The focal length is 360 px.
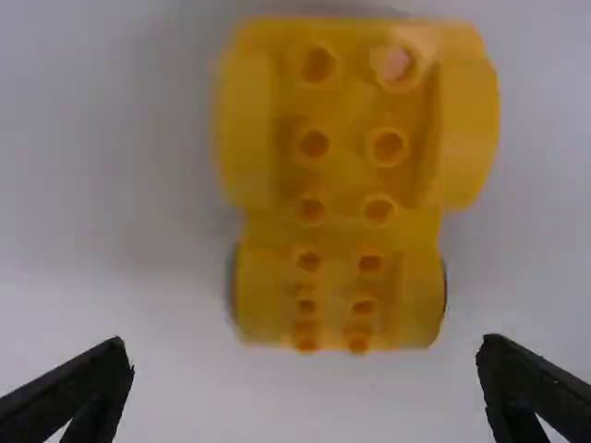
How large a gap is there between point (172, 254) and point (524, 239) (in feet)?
0.407

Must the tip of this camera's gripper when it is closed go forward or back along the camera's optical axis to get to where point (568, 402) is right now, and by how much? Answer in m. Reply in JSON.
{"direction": "back", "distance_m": 0.031}

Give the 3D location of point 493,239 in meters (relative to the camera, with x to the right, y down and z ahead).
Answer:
(0.066, 0.005, 0.124)

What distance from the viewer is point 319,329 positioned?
0.358 feet

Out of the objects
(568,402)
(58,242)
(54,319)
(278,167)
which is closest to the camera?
(568,402)

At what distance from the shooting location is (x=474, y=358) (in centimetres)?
15.8

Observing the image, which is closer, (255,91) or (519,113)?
(255,91)

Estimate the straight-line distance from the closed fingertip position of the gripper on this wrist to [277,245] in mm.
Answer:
30

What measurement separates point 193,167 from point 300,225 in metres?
0.041

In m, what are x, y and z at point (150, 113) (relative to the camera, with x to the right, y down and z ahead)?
(-0.044, -0.032, 0.102)

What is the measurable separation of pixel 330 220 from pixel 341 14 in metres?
0.051

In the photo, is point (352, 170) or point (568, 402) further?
point (352, 170)

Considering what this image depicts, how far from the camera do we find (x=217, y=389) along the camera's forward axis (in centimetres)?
17.2

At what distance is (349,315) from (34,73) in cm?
11.0

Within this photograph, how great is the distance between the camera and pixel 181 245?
5.01 inches

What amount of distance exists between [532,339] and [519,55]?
11.6cm

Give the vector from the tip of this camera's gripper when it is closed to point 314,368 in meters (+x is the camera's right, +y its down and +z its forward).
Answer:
(0.005, 0.031, 0.068)

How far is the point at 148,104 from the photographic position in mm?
101

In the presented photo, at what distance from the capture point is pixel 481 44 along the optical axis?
0.075m

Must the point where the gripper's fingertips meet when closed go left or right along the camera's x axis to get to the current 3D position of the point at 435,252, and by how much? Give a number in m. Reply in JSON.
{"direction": "right", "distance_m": 0.036}

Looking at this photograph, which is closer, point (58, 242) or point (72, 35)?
point (72, 35)

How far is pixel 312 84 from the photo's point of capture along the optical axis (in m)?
0.076

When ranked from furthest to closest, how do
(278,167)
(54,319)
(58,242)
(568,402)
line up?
(54,319)
(58,242)
(278,167)
(568,402)

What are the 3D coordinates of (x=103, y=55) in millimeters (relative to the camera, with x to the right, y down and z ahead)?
(-53, -45, 94)

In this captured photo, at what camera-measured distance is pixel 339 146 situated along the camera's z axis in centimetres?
8.3

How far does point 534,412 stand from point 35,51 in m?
0.146

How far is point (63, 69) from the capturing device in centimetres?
9.6
